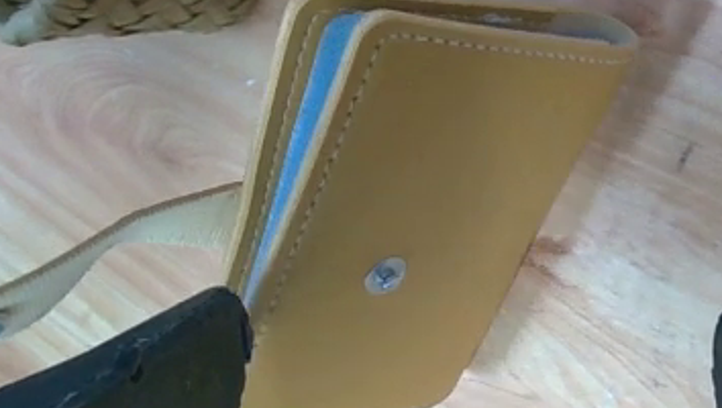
What's the 3D distance the spot at pixel (321, 225) to the spot at pixel (453, 13) (inches)? Roughly is fine.
Answer:
2 in
At what distance from the camera does the spot at pixel (612, 207) appear (inches)? Roughly is fine.
Answer:
8 in
Depth reading at the spot at pixel (382, 151) (inches)? Roughly is fine.
Answer:
6 in
